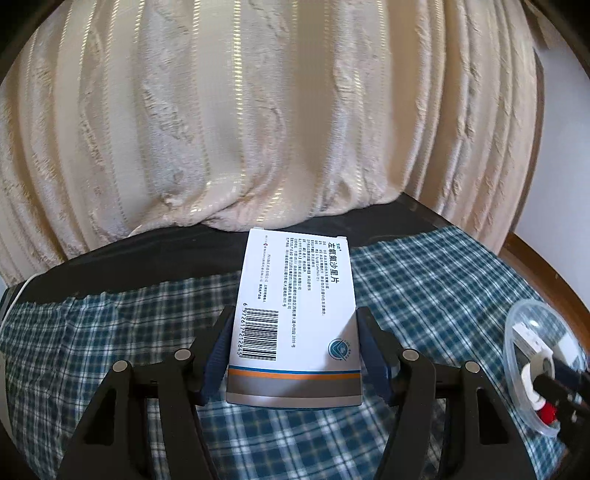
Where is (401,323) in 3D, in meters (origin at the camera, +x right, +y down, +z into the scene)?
(0.124, 0.086, 0.236)

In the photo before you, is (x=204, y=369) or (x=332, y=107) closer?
(x=204, y=369)

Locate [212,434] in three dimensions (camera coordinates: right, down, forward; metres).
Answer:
(-0.071, 0.157, 0.137)

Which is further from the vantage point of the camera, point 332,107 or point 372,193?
point 372,193

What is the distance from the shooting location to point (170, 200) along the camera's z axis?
13.88 inches

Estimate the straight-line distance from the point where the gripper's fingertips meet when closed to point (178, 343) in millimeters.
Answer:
166

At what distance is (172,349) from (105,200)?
29.7 cm

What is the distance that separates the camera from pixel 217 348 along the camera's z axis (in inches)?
3.20

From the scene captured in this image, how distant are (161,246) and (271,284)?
319 millimetres

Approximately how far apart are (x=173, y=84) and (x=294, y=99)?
0.658 ft

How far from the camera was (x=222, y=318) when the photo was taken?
0.10 meters

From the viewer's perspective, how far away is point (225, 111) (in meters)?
0.30

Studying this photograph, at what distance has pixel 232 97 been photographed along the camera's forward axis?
287 mm

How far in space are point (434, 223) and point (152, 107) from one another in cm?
56.7

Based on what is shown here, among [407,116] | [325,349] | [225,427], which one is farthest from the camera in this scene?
[407,116]

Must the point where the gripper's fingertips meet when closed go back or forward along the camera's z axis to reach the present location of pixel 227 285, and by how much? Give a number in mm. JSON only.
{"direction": "forward", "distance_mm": 154}

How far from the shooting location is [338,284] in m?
0.12

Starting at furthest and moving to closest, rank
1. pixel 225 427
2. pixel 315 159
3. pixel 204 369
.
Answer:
pixel 315 159 → pixel 225 427 → pixel 204 369

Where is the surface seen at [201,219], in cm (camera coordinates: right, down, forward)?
(-15.7, -5.2, 35.4)

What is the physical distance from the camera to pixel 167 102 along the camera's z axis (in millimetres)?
237

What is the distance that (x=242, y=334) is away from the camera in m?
0.10

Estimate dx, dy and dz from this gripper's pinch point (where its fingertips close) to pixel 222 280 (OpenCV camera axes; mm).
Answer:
(-98, 5, 162)

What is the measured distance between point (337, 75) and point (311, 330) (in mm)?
325

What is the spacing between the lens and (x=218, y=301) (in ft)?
0.87

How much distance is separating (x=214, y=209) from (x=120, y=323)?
231mm

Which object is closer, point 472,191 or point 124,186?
point 124,186

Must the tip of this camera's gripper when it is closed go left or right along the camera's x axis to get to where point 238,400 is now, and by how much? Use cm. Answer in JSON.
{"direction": "left", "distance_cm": 2.5}
